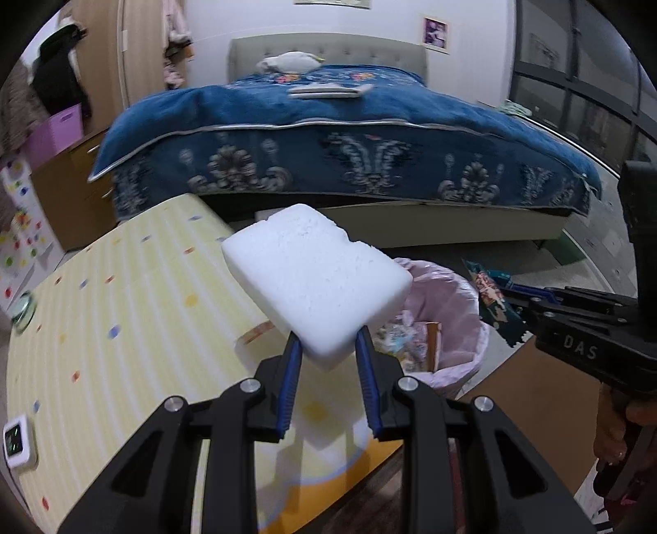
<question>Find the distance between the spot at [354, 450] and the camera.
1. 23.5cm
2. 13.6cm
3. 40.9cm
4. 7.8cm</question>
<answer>2</answer>
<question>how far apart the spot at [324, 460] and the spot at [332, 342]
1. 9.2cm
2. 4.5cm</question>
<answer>1</answer>
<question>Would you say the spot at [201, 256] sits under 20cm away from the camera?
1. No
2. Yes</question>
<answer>1</answer>
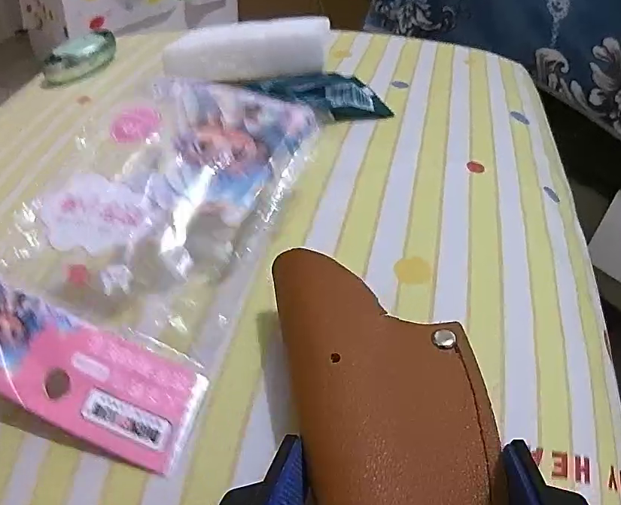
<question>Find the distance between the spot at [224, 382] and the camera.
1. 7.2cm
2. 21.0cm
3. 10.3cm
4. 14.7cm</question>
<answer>4</answer>
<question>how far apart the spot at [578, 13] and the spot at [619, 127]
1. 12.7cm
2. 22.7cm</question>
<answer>1</answer>
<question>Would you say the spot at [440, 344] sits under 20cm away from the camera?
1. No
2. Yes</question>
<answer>2</answer>
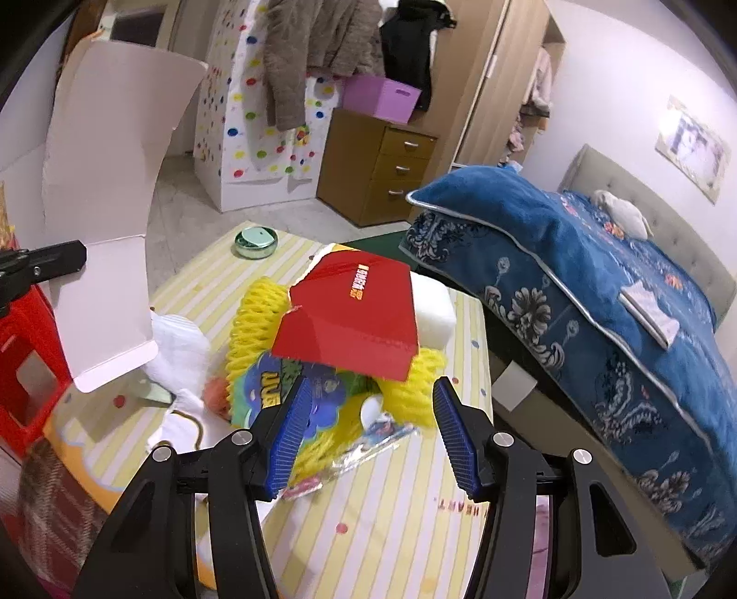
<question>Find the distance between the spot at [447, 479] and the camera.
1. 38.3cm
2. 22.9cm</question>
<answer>2</answer>
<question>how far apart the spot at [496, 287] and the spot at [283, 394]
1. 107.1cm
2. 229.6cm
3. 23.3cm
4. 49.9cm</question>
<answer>4</answer>
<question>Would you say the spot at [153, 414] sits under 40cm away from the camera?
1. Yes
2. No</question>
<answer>1</answer>
